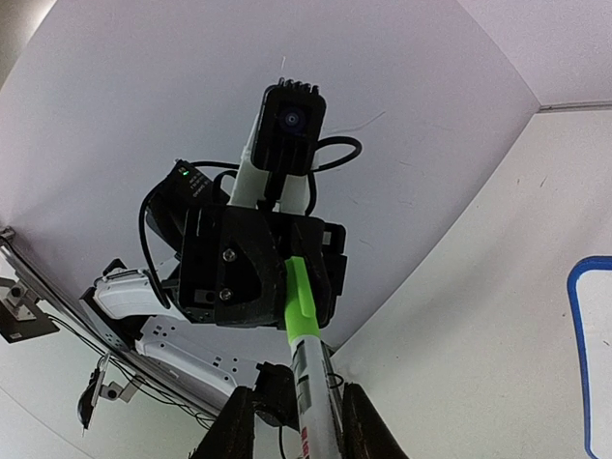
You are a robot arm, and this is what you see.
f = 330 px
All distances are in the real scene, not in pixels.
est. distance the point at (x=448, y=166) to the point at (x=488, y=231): 173 millimetres
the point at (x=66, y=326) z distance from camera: 732 millimetres
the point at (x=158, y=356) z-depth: 451 millimetres
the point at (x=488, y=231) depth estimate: 519 millimetres
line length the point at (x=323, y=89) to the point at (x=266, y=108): 442 millimetres
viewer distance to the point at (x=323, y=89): 573 millimetres
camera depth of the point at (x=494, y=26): 538 millimetres
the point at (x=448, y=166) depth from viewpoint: 629 millimetres
